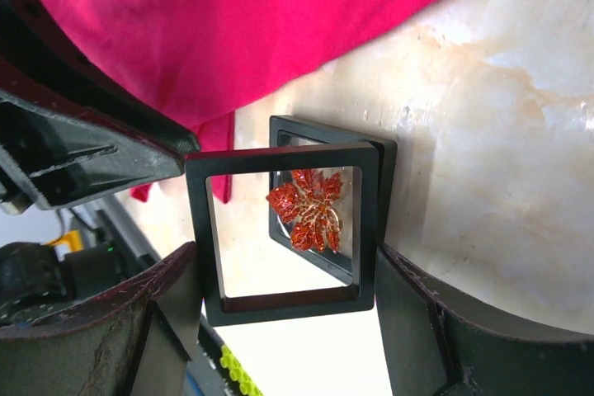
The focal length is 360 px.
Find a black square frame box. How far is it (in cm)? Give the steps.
Pixel: (348, 299)
Edge pixels: (196, 240), (377, 226)
Size in pixels = √((377 - 196)² + (240 - 226)²) = 182 px
Actual size ≈ 6.8 cm
Depth = focal length · actual size / size in pixels = 360 · 6.8 / 182 = 13.5 cm
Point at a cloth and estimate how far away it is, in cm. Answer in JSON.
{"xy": [200, 55], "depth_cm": 22.0}
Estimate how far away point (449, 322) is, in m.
0.07
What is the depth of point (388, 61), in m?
0.14
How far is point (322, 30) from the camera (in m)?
0.16
